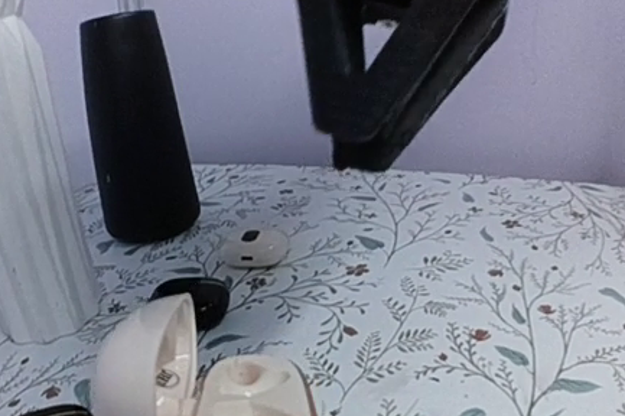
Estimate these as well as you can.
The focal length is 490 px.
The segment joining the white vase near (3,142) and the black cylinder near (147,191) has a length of 0.19 meters.
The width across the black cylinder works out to 0.08 meters.
